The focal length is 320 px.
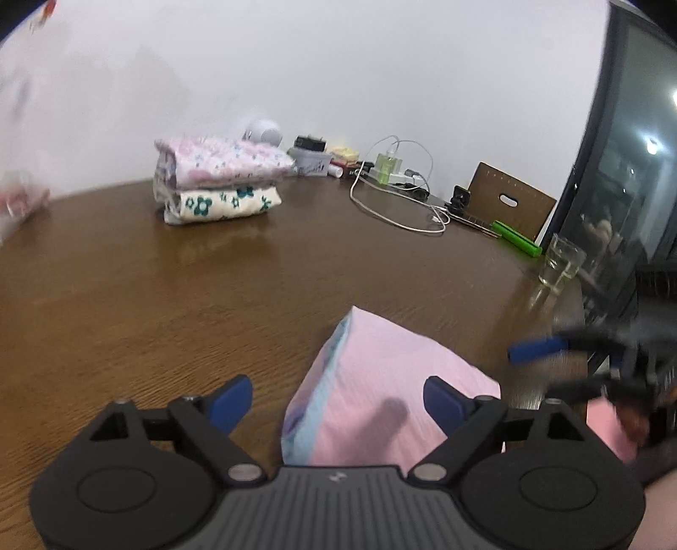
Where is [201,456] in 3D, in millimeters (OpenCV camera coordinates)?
(-34, 38, 66)

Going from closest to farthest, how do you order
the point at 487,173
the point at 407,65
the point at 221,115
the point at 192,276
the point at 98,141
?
the point at 192,276 → the point at 98,141 → the point at 221,115 → the point at 407,65 → the point at 487,173

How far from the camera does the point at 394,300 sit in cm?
34.4

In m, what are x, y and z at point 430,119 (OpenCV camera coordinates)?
(0.392, -0.786, 1.133)

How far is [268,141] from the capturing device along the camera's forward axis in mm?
624

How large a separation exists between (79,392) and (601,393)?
333 millimetres

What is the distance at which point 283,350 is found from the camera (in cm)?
24.0

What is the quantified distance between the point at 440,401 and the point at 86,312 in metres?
0.276

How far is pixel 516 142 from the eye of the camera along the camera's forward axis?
4.112 feet

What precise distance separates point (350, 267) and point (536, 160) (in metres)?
1.504

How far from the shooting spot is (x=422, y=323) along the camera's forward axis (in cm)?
31.9

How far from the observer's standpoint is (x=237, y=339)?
9.32 inches

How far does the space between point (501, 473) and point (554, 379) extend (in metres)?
0.330

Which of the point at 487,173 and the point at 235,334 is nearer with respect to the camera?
the point at 235,334

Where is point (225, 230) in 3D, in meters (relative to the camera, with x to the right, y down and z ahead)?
(-0.149, -0.097, 0.390)

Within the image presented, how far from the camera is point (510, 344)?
330 millimetres

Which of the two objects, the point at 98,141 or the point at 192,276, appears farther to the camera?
the point at 98,141

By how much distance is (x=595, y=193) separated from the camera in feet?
3.942

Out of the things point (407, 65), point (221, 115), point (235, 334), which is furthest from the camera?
point (407, 65)

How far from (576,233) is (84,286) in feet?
6.361

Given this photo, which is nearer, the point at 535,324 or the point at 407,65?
the point at 535,324

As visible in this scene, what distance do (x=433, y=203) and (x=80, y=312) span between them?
2.905 ft

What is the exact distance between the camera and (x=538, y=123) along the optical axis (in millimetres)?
1161
